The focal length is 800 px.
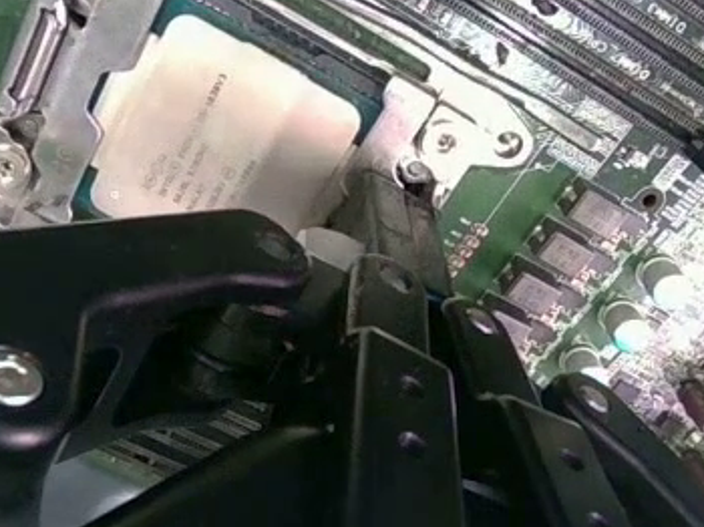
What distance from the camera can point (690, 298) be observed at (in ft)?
0.576

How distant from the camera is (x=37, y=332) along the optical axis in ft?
0.247

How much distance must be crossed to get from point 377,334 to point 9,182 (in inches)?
3.61

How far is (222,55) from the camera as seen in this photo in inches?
5.52

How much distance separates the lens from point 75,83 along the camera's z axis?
143 millimetres

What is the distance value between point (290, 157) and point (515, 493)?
81mm

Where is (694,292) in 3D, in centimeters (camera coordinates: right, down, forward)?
(7.5, 0.6, 17.5)

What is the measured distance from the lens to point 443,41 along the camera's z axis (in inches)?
5.75

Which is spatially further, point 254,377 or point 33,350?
point 254,377

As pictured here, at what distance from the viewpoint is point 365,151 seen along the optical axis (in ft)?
0.494

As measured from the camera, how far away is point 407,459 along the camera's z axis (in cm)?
8.0

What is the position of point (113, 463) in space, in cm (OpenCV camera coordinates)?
(-5.9, 4.9, 19.4)

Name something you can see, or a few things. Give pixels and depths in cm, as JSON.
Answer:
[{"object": "small square silvery cpu", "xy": [216, 131], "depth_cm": 14.7}, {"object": "steel-framed socket", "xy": [81, 13], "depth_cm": 14.0}]

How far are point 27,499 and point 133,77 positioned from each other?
0.092 meters

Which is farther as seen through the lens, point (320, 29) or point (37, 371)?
point (320, 29)

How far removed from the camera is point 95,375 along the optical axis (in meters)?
0.091

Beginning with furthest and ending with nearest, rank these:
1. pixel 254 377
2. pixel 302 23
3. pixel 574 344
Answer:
pixel 574 344
pixel 302 23
pixel 254 377

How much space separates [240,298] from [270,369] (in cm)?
1.4
